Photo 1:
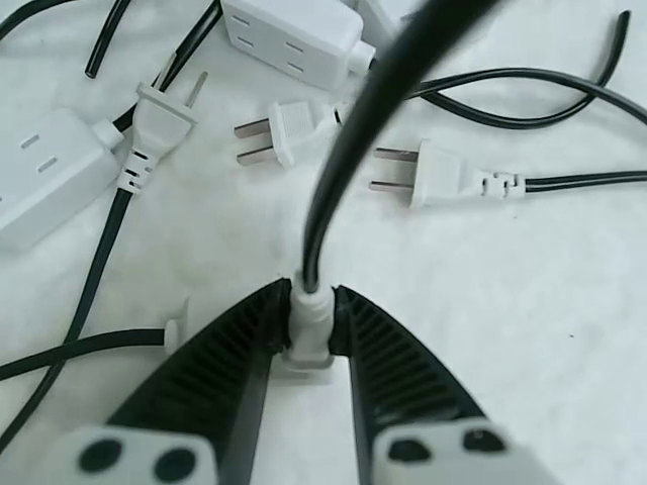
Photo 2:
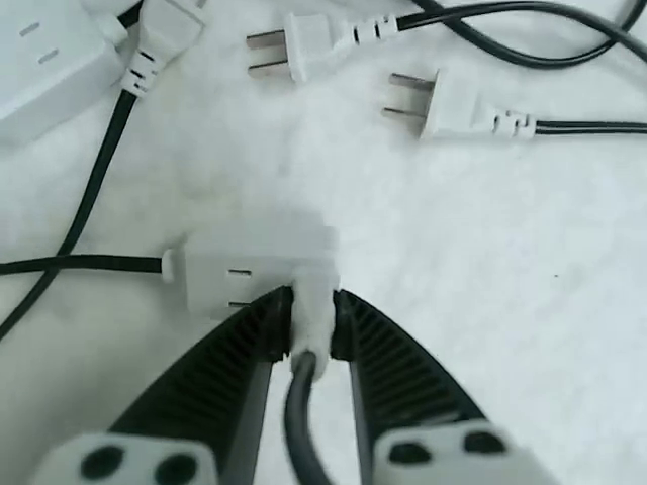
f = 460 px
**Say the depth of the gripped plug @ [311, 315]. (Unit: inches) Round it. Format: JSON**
{"answer_in": 5}

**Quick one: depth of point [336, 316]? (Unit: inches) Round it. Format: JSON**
{"answer_in": 5}

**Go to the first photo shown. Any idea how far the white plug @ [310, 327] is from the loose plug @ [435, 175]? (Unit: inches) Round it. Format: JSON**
{"answer_in": 3}

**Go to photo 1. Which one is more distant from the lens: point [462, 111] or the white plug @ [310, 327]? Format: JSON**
{"answer": "point [462, 111]"}

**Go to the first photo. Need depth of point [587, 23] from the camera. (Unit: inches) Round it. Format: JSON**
{"answer_in": 7}

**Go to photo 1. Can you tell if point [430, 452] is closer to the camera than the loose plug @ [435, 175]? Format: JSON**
{"answer": true}

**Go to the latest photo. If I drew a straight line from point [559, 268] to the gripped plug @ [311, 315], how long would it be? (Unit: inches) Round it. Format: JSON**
{"answer_in": 3}

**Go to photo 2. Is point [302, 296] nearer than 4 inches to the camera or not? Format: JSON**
{"answer": false}

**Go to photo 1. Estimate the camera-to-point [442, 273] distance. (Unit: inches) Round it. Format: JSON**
{"answer_in": 6}

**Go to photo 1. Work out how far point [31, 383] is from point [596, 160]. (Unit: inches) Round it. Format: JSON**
{"answer_in": 8}

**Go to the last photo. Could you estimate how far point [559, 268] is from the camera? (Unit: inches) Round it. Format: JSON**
{"answer_in": 6}

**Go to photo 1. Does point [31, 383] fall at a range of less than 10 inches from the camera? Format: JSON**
{"answer": true}

